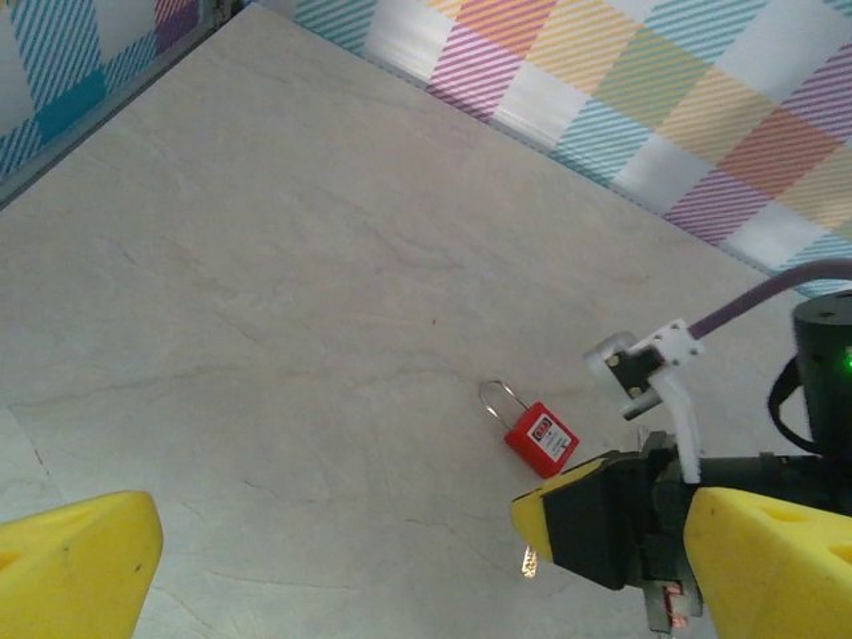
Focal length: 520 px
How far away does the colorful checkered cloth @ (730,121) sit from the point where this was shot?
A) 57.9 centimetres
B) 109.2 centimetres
A) 57.9 centimetres
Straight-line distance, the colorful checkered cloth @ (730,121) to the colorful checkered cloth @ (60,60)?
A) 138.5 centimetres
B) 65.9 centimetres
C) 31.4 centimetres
B) 65.9 centimetres
